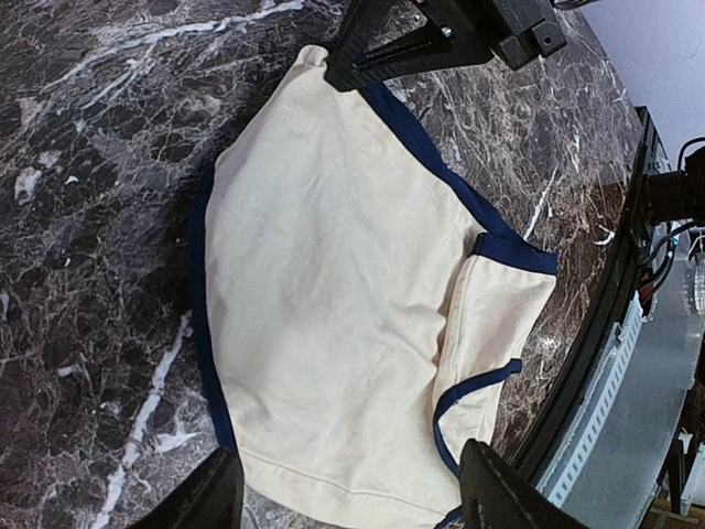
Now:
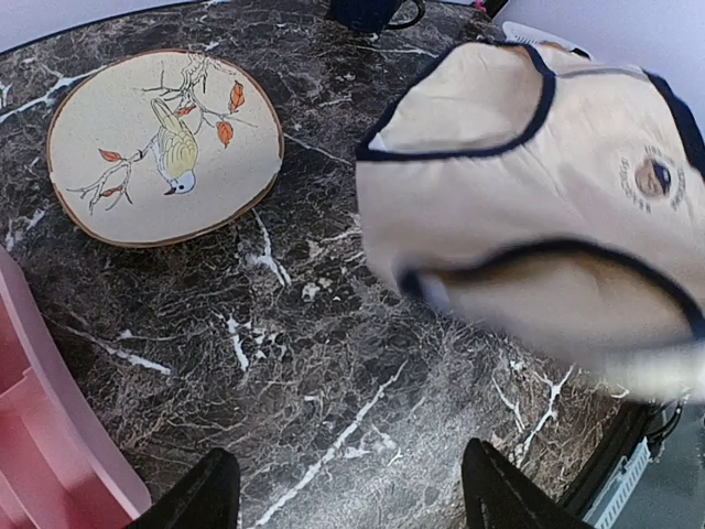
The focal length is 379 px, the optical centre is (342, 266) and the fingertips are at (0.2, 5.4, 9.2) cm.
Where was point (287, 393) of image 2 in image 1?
[30, 372]
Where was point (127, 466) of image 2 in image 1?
out of view
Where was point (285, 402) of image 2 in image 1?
[34, 387]
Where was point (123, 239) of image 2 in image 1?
out of view
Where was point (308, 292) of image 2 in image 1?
[24, 186]
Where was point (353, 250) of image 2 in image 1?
[99, 85]
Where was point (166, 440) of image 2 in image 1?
out of view
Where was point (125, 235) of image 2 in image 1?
out of view
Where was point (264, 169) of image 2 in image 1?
out of view
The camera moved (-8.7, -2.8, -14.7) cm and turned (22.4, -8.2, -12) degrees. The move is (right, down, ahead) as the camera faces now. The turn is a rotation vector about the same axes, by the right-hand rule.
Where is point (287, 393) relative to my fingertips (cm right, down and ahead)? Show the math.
Same point in image 1: (30, 372)
Lens distortion: too large to triangulate
Estimated depth ~ 26.3 cm
Right of the camera ~ -4.1 cm
Down from the camera ~ 9.2 cm
Offset = (right, down, depth) - fingertips = (-4.1, 9.2, 26.3) - (0.2, 5.4, 9.2) = (-4.3, 3.8, 17.1) cm
Between the fingers? no
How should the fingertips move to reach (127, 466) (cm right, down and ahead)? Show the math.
Same point in image 1: out of view, so can't triangulate
Estimated depth ~ 19.2 cm
Right of the camera ~ -13.9 cm
Down from the camera ~ 12.9 cm
Offset = (right, down, depth) - fingertips = (-13.9, 12.9, 19.2) - (0.2, 5.4, 9.2) = (-14.1, 7.5, 10.0) cm
Between the fingers? no
